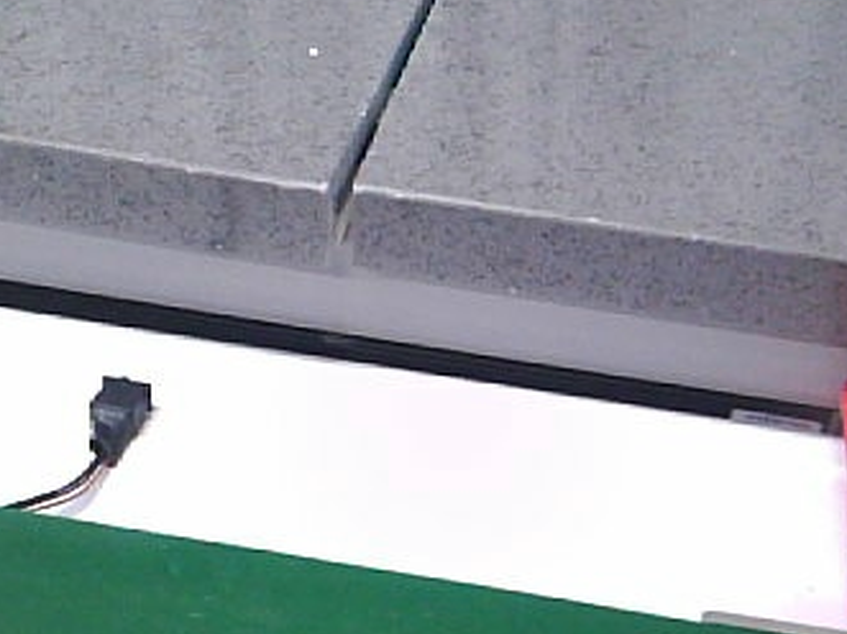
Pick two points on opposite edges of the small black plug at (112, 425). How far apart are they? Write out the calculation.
Physical size ≈ 3.7 cm
Endpoints: (95, 459), (134, 382)
Apparent size = sqrt((134 - 95)^2 + (459 - 382)^2) = 86 px
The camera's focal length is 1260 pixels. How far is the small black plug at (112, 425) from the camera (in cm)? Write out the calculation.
Distance = focal length * physical size / apparent size = 1260 * 3.7 / 86 = 54.2 cm
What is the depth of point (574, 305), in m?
0.51
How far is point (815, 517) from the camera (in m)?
0.50
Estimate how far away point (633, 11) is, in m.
0.62
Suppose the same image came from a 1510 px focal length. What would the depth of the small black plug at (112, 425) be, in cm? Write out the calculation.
Distance = focal length * physical size / apparent size = 1510 * 3.7 / 86 = 65.0 cm
